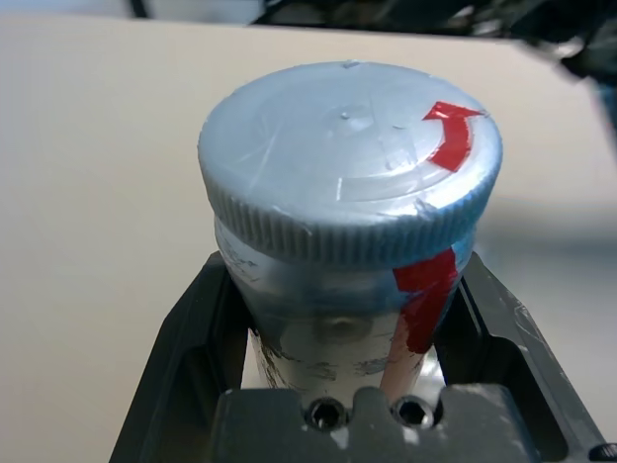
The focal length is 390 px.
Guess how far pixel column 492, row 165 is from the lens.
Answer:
0.068 m
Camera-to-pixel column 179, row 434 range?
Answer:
0.072 m
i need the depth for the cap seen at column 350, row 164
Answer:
0.066 m
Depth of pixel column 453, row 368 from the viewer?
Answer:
0.089 m
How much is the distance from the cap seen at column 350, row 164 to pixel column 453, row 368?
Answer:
0.055 m
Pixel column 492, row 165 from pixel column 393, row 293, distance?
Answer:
0.028 m
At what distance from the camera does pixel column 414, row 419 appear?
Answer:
0.062 m
